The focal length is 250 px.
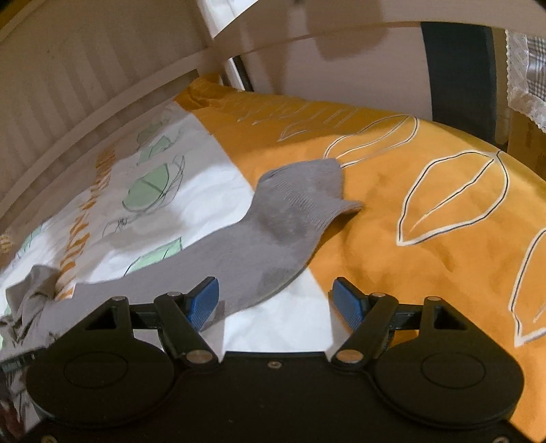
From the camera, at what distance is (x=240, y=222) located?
9.75 inches

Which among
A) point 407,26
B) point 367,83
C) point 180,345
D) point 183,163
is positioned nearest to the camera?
point 180,345

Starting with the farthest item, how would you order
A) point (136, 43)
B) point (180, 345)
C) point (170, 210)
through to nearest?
point (136, 43) → point (170, 210) → point (180, 345)

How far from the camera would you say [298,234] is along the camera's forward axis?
0.659 ft

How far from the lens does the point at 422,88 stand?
8.37 inches

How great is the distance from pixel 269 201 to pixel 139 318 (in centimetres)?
15.9

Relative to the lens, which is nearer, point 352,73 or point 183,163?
point 352,73

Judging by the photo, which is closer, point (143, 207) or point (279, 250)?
point (279, 250)

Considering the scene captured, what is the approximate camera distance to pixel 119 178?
1.903ft

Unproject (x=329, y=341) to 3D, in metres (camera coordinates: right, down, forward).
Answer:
(0.031, 0.069, 0.137)

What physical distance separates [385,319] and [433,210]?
4.60 inches

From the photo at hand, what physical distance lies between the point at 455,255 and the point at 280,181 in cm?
15.6

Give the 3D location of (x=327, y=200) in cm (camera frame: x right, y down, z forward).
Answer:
(4.1, -2.0, 20.2)

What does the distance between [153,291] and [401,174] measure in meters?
0.25

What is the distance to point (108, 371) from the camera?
0.141 ft

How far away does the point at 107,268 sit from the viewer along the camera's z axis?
0.29 metres

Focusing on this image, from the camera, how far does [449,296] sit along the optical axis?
0.381 feet

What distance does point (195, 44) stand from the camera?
33.14 inches

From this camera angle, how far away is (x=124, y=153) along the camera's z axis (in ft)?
2.46

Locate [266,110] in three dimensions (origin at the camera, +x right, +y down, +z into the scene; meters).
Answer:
(-0.019, -0.209, 0.428)

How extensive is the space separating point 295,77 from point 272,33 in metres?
0.11

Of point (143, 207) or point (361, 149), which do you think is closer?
point (361, 149)

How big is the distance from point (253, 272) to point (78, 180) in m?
0.98
